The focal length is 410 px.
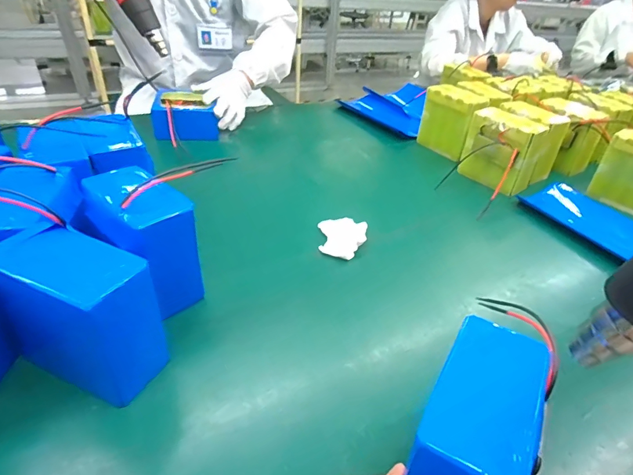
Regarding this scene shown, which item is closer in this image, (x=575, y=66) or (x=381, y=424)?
(x=381, y=424)

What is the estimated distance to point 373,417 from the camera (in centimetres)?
43.3

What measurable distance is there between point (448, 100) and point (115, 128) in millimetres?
702

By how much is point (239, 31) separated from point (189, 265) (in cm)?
95.6

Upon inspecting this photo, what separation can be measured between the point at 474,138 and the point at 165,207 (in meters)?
0.660

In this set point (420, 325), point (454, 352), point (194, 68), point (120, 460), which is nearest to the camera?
point (454, 352)

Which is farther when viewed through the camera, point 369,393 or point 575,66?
point 575,66

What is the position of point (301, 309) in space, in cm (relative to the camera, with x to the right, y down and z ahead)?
(-2.0, 9.9, 56.0)

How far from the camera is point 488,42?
164.5 centimetres

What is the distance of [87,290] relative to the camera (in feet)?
1.200

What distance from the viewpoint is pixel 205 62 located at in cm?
116.4

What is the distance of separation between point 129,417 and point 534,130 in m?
0.818

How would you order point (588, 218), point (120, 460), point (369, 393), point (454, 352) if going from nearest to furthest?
point (454, 352), point (120, 460), point (369, 393), point (588, 218)

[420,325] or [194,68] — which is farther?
[194,68]

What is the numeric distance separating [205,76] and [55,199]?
783 millimetres

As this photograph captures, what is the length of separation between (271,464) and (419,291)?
315mm

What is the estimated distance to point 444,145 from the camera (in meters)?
1.008

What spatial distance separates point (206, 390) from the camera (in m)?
0.447

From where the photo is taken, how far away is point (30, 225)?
0.439 metres

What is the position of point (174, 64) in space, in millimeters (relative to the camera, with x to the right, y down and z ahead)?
(-386, -473, 1144)

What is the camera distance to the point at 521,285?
62.4 cm

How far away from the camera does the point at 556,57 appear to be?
4.544 ft

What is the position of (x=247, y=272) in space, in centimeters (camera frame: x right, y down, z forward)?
(-10.3, 5.3, 62.7)
